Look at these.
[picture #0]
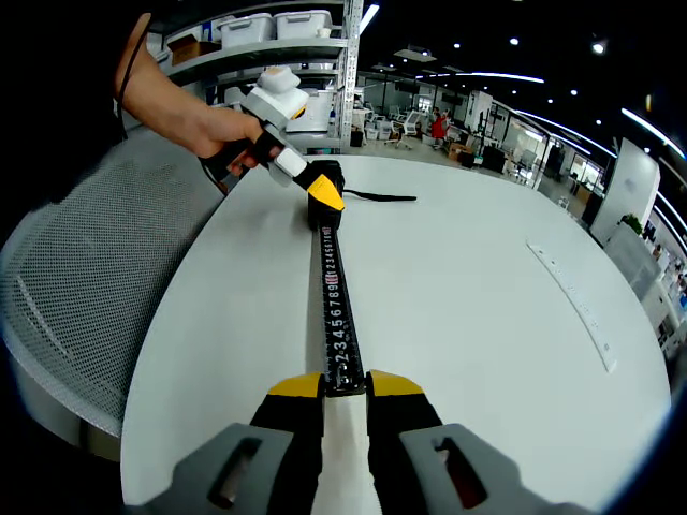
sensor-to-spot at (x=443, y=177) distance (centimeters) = 56.6
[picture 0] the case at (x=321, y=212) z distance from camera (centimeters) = 28.1
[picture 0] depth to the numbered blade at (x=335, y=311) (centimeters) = 16.2
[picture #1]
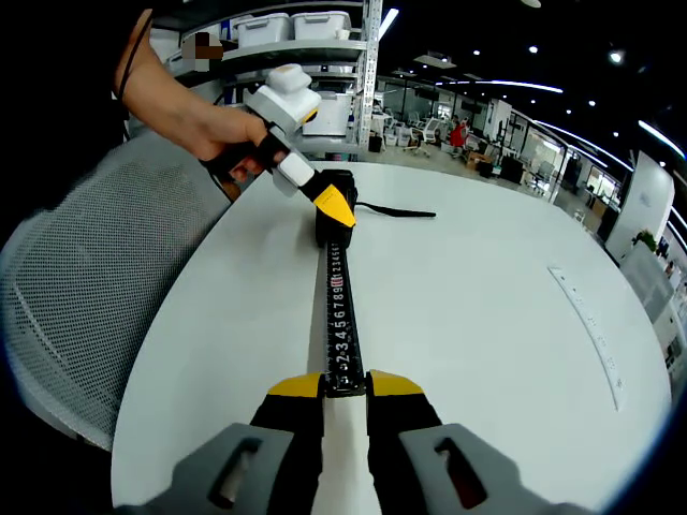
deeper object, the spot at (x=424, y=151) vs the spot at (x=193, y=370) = spot at (x=424, y=151)
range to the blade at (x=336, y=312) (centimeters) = 16.3
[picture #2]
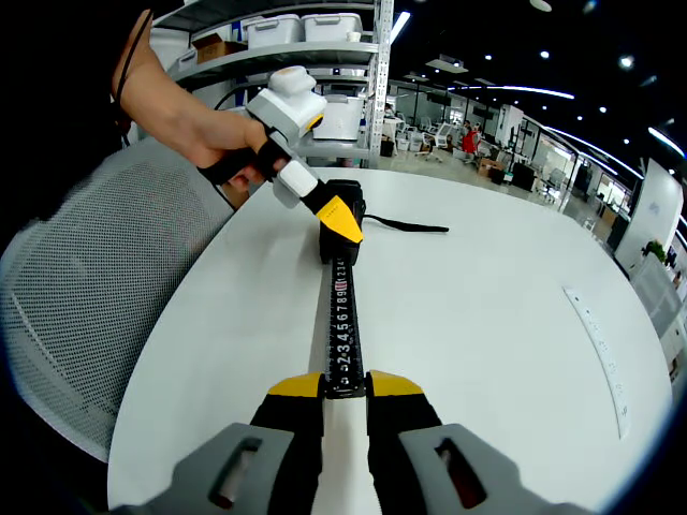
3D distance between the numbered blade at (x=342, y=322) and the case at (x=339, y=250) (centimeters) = 10.1
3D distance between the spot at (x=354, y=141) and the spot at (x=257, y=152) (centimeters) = 110.8
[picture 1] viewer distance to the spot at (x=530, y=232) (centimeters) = 39.7
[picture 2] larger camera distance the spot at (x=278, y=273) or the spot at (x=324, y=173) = spot at (x=324, y=173)
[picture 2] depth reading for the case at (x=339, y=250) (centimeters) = 23.9
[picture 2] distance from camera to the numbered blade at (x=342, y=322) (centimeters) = 15.5
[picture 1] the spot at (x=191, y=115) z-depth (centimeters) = 15.5
